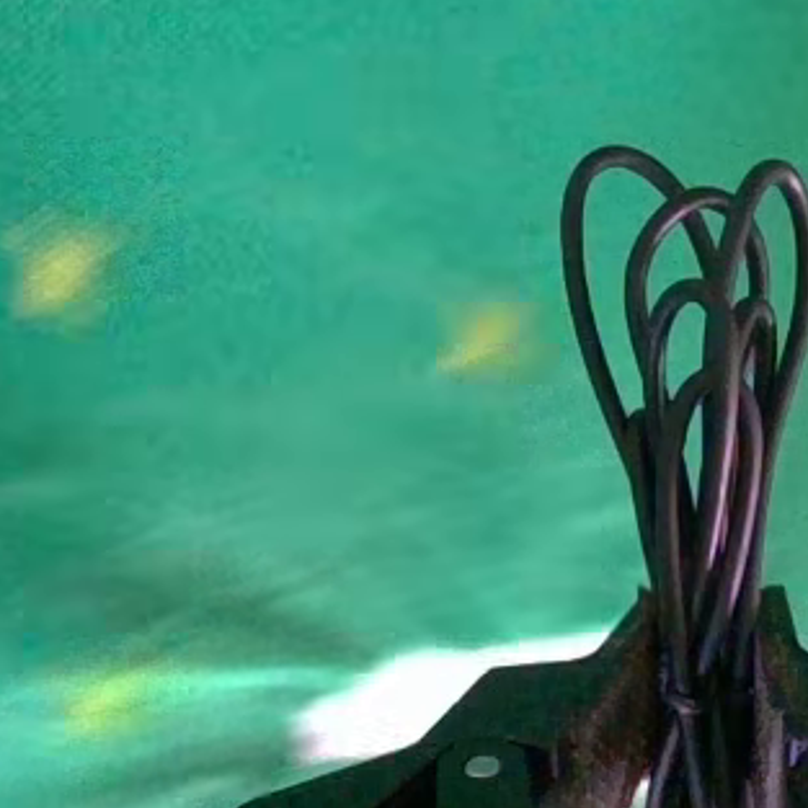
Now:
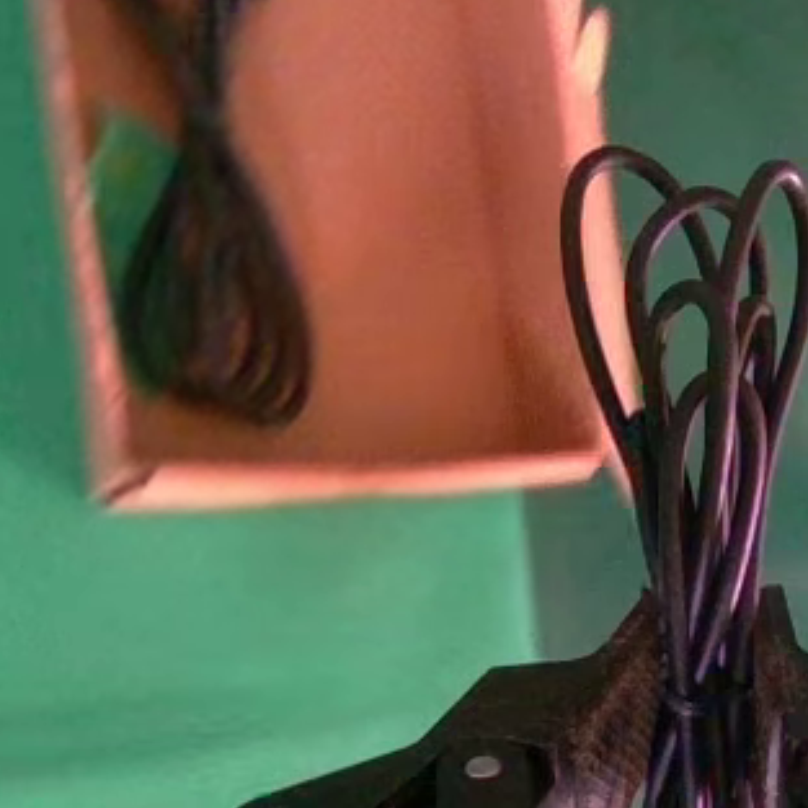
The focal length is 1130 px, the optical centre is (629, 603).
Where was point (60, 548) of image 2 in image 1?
out of view
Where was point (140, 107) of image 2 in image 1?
out of view
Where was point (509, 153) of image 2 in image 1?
out of view
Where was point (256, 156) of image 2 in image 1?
out of view
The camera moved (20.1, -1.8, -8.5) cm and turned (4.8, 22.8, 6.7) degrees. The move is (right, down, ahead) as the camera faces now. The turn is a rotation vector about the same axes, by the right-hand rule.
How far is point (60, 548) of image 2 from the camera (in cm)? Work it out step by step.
Same point in image 1: out of view, so can't triangulate
Depth ≈ 36.7 cm
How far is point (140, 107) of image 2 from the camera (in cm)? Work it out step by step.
Same point in image 1: out of view, so can't triangulate
Depth ≈ 38.8 cm
